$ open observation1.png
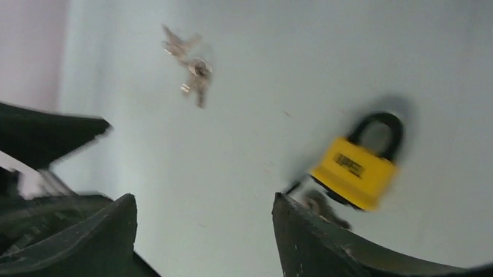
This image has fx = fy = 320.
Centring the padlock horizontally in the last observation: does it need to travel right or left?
left
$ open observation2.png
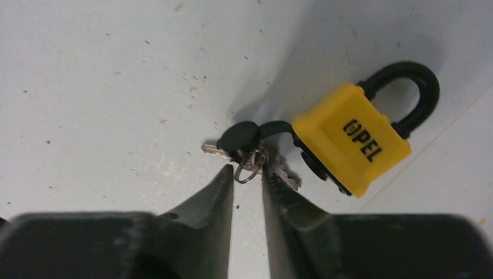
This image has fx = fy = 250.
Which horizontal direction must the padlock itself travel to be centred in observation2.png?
left
